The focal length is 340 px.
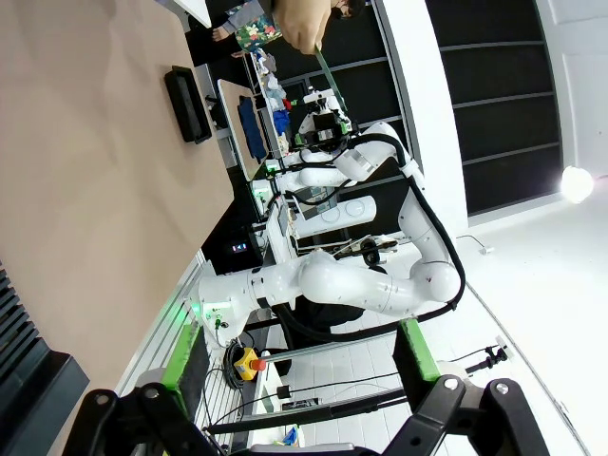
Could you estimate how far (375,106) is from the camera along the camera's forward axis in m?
4.444

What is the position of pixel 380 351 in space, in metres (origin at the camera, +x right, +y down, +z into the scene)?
(0.791, 1.216, 3.327)

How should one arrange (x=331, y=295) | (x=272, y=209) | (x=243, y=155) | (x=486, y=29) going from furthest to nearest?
(x=486, y=29) > (x=272, y=209) > (x=243, y=155) > (x=331, y=295)

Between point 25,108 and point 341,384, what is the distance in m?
3.248

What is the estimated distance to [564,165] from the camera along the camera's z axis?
4611mm

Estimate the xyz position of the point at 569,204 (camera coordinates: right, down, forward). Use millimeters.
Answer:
(4453, -478, 4523)

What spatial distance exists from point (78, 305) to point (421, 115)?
4.660 meters

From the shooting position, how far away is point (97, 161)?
0.384 metres

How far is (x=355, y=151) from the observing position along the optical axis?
0.904 meters

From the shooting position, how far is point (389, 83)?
432.1 centimetres

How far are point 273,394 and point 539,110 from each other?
18.515ft

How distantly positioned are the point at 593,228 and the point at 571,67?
8.152 ft

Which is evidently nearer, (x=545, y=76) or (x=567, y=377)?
(x=567, y=377)

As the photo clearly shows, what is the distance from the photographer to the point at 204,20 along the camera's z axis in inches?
45.49

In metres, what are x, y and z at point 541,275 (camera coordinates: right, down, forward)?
(2.796, 0.500, 3.335)

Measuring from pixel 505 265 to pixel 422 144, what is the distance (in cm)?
194.3

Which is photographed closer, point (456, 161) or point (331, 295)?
point (331, 295)

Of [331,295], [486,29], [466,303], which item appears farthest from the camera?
[486,29]

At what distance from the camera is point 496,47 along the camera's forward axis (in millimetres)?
4016

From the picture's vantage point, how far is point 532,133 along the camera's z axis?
14.693 ft

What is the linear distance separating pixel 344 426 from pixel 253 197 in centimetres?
195.6

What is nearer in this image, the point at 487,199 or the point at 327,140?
the point at 327,140

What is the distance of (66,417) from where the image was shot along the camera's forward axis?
0.602 ft
